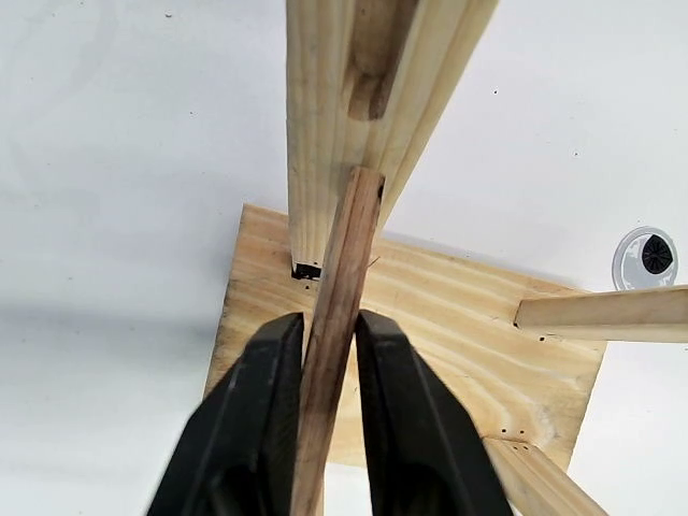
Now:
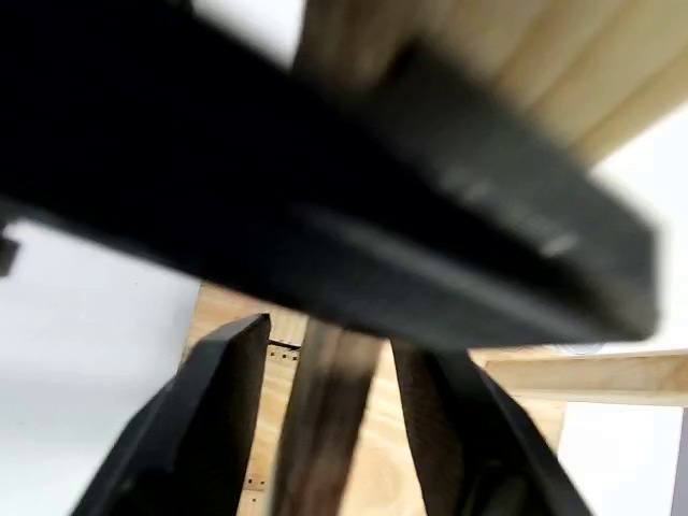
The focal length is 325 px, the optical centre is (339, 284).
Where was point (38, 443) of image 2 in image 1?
[142, 345]
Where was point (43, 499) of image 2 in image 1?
[146, 393]
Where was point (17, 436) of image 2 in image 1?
[125, 339]
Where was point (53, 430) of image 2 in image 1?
[155, 335]
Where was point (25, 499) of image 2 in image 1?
[131, 393]
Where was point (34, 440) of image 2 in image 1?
[140, 342]
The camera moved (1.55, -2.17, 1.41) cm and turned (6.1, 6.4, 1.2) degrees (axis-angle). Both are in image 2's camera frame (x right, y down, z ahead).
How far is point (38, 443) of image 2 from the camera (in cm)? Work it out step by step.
Match in image 1: (142, 345)
Lens distortion: small
Corrected for the turn = (142, 345) rotated by (-6.1, -6.4, -1.2) degrees = (84, 393)
Disparity in y = 393 − 443 = -50 px
Pixels from centre = 393 − 284 = 109 px
Depth = (focal length × move down − pixels from centre × move ahead) / disparity = (325 × (-2.17) − 109 × 1.41) / (-50) = (-705.25 − 153.69) / (-50) = -858.94 / (-50) = 17.2 cm
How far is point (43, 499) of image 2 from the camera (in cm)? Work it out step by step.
Match in image 1: (146, 393)
Lens distortion: too large to triangulate
Depth by eye ≈ 16.3 cm
